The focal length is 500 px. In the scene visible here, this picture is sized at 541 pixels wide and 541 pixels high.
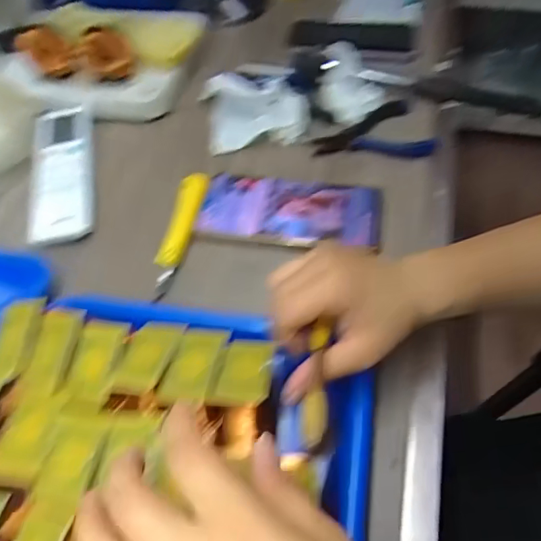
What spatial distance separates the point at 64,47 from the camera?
1.709ft

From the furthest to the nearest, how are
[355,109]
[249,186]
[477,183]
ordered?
[477,183] > [355,109] > [249,186]

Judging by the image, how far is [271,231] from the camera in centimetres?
43.2

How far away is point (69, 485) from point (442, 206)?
0.367 m

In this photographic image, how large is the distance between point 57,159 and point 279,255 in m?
0.251

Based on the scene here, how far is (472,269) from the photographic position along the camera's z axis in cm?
34.1

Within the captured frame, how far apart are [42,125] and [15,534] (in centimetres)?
40.7

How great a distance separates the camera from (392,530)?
29.7 centimetres

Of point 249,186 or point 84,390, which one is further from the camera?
point 249,186

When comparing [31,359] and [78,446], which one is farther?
[31,359]

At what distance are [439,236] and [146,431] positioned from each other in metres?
0.310

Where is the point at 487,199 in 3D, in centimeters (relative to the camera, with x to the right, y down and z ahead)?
(60.2, -19.7, 137.2)

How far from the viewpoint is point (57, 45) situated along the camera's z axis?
51.9 cm

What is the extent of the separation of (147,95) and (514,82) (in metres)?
1.294

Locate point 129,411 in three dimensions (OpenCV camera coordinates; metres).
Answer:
(-0.082, 0.082, 0.287)

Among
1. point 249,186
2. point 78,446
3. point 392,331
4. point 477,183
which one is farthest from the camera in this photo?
point 477,183

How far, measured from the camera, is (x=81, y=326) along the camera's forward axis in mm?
325

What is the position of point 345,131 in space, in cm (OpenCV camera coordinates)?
(7.8, -14.4, 51.5)

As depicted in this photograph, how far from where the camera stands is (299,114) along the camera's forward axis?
51.9 centimetres

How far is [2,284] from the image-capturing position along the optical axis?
0.418 m

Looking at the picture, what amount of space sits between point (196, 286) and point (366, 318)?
16.4 cm

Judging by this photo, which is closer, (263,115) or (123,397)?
(123,397)

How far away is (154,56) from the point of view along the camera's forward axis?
28.13 inches
